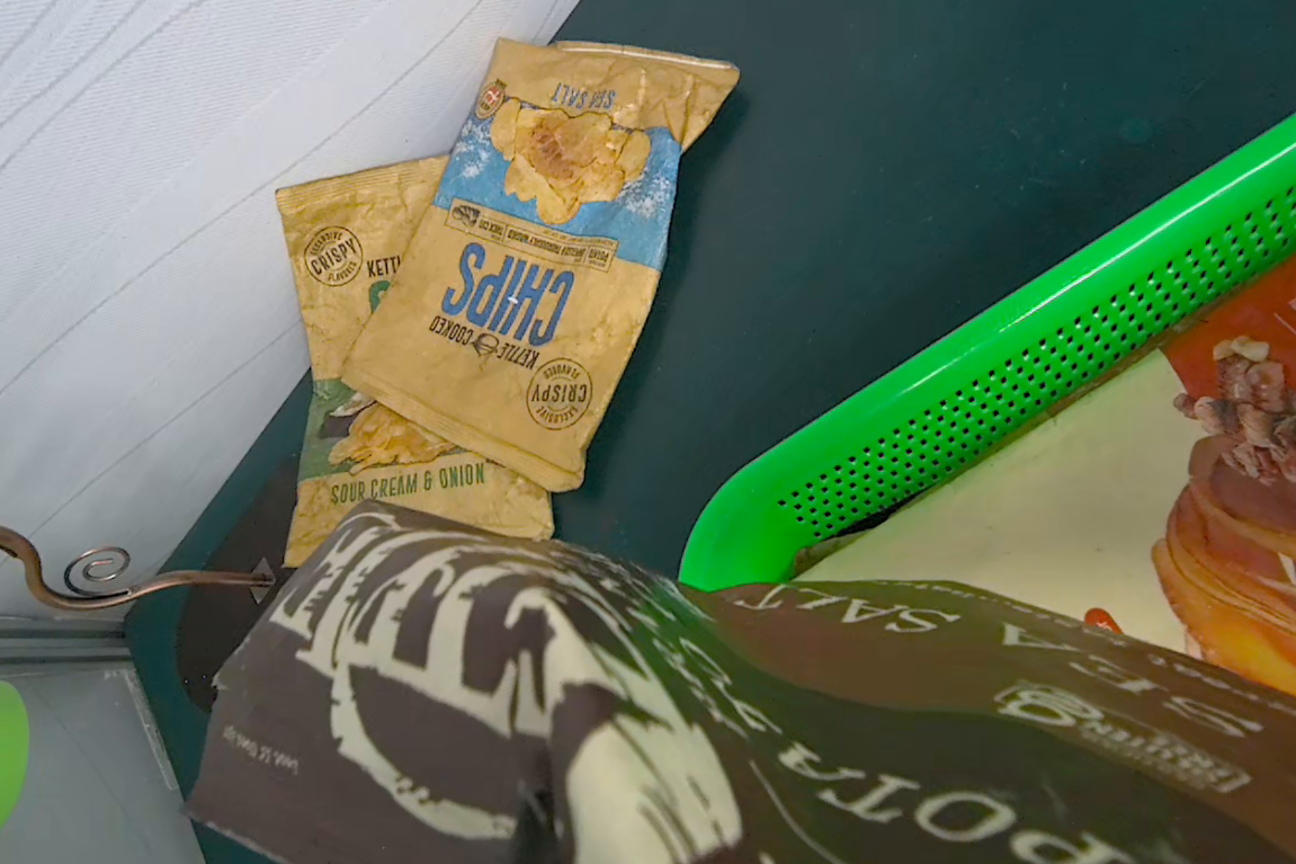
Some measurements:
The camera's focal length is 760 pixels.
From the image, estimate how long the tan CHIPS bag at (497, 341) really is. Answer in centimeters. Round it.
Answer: 27
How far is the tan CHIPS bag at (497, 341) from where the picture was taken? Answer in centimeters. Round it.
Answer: 51
